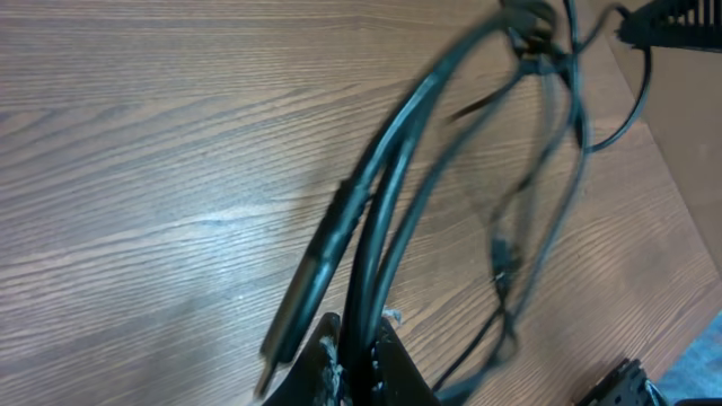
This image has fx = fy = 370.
So how far away from us is the spot at pixel (616, 282) in this picture? Reply in plain English.
Answer: I'd say 59.4 cm.
So how far away from us is the spot at pixel (275, 134) in this picture? Reply in plain English.
Answer: I'd say 39.8 cm.
So how far away from us is the spot at pixel (583, 193) in this picture? Reply in plain English.
Answer: I'd say 62.0 cm.
So how far away from us is the spot at pixel (650, 385) in this picture? Reply in plain English.
Answer: I'd say 51.9 cm.
